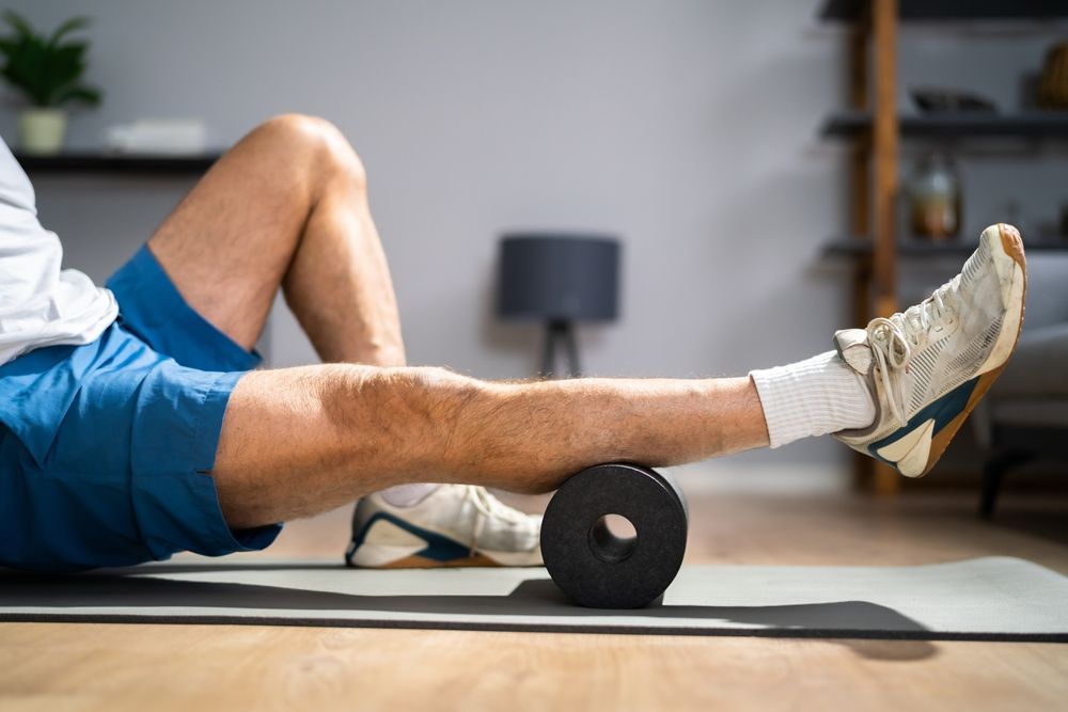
### Ranking the white sneaker seen at x=939, y=354 and the glass jar on shelf seen at x=935, y=199 by distance from the camera, which comes out farther?
the glass jar on shelf

### Has the spot at pixel x=647, y=512 got more than 1 m of space between it and the camera? Write 1 for yes and 0 for no.
1

### At what distance from the camera does the black foam roller seen at x=607, y=552 appear?
1.82 m

### In this picture, how far from the camera is the white sock seen at x=813, y=398?
1.71 m

### Kindly provide the distance between the white sock seen at x=813, y=398 and the black foam roller seen at x=607, y=552.
0.29 m

### Q: distance between the white sneaker seen at x=939, y=354 and the glass jar on shelf seen at x=935, y=199?
2.68 m

